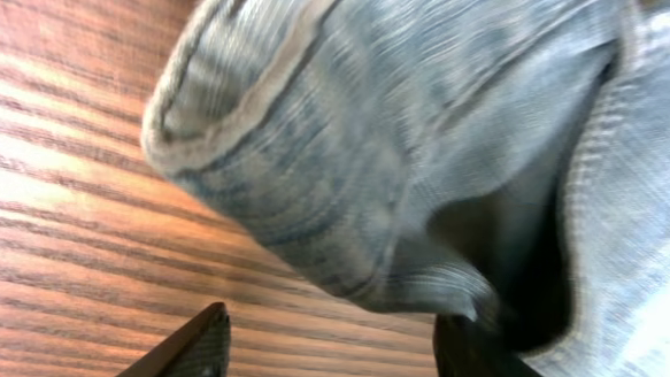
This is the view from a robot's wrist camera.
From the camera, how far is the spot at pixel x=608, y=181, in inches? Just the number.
4.1
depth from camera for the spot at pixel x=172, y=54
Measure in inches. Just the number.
2.7
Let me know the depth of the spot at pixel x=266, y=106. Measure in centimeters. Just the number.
7.0
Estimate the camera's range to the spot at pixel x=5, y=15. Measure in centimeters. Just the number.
5.9
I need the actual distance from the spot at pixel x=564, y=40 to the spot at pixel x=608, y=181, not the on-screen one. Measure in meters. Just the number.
0.046
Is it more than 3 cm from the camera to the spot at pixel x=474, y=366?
yes
